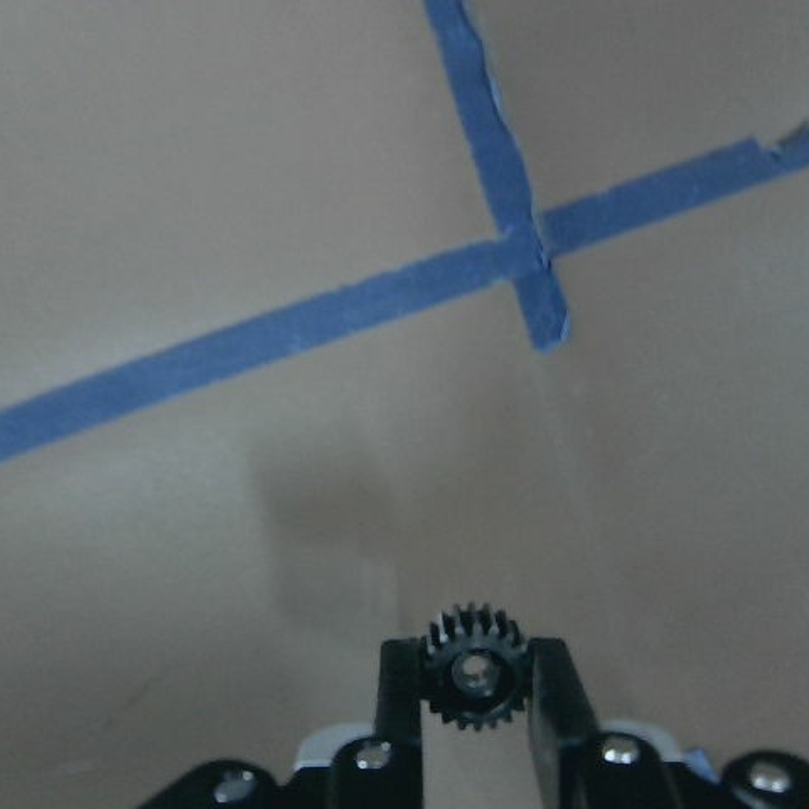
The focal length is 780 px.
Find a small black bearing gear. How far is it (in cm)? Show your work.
Location: (477, 661)
Endpoints: (423, 666), (530, 666)
Span in the image = 530 − 423 = 107 px
Real span ≈ 2.0 cm
Distance = focal length × real span ÷ span in the image = 780 × 2.0 ÷ 107 = 14.6 cm
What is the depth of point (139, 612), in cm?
16.9
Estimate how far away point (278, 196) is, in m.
0.16
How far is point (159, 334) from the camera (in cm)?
16.2
